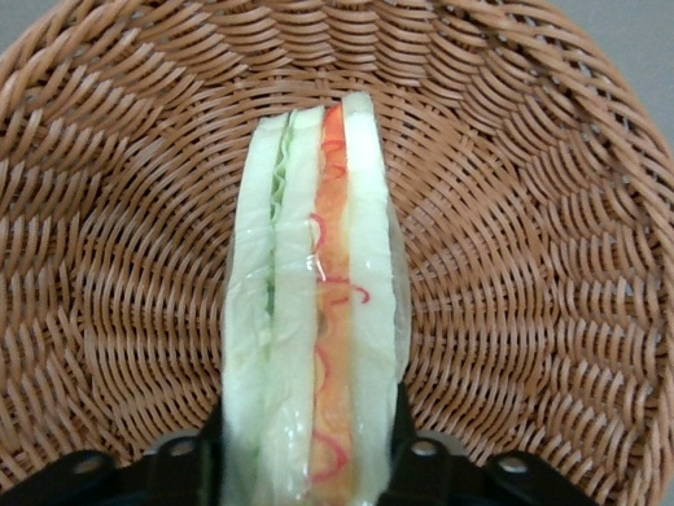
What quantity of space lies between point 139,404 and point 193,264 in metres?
0.071

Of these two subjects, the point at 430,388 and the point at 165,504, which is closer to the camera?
the point at 165,504

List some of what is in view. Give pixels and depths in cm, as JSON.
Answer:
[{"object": "sandwich", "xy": [315, 331], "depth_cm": 13.8}]

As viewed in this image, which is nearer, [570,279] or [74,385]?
[570,279]

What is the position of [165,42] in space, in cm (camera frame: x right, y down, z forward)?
(-6.3, -7.7, 18.5)

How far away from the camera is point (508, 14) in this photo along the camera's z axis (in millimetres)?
162

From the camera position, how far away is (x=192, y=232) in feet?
0.732

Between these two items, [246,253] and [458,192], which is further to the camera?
[458,192]

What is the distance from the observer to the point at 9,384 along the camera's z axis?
8.42 inches

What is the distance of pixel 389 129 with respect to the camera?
209 mm

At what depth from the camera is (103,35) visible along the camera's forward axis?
174 millimetres

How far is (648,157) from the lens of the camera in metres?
0.168

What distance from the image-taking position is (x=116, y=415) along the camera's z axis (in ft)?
0.783

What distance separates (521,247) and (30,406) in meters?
0.222

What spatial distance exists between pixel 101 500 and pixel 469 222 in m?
0.163

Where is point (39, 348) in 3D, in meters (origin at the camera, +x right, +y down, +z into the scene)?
(-0.129, 0.041, 0.224)

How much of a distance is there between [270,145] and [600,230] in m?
0.130

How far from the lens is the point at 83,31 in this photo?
16.9cm
